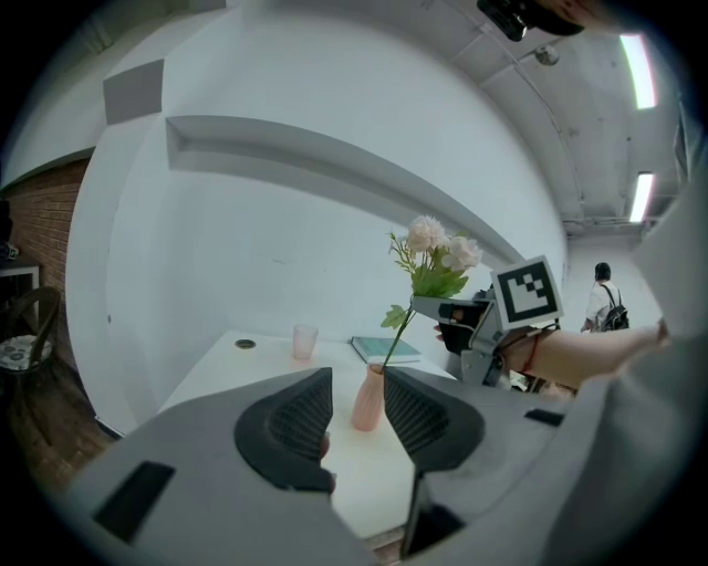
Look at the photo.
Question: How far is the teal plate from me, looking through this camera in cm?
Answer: not visible

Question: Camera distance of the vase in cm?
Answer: 26.3

